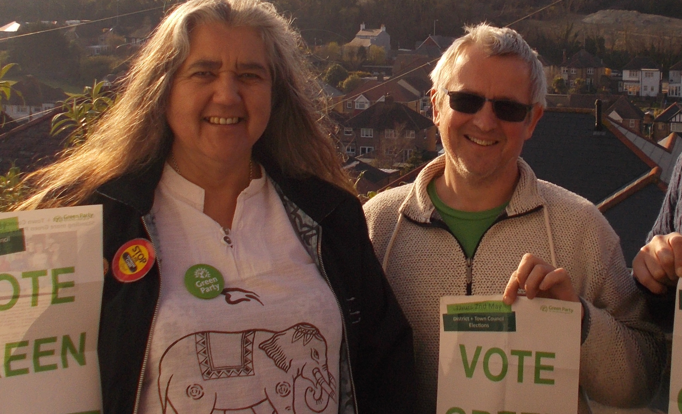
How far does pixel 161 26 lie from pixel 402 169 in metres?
11.9

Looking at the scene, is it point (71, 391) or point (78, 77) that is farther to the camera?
point (78, 77)

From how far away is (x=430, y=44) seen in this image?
36.9 meters

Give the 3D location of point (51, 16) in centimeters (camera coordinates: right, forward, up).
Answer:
(-526, 1405, 349)

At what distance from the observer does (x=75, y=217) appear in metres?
2.03

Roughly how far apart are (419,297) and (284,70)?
0.86 metres

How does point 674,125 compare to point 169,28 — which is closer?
point 169,28

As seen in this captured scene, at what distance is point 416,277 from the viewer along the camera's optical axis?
2.47 m

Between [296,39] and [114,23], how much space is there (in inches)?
384

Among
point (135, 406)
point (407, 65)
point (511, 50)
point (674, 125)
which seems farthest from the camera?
point (674, 125)

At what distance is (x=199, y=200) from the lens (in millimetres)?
2221

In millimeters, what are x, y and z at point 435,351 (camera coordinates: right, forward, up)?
(304, 2437, -458)

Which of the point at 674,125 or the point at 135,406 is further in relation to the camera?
the point at 674,125

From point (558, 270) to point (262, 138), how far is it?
1.02 meters

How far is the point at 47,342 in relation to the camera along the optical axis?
6.58 ft

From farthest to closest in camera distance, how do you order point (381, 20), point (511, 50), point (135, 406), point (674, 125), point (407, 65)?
point (381, 20) > point (674, 125) > point (407, 65) > point (511, 50) > point (135, 406)

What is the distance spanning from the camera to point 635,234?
37.3 feet

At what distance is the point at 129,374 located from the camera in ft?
6.40

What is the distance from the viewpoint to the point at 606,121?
48.9 feet

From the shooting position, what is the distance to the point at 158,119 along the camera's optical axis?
90.0 inches

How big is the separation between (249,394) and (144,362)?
274 mm

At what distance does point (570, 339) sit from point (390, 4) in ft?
139

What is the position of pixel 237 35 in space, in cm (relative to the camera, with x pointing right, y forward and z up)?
(-30, 224, 51)
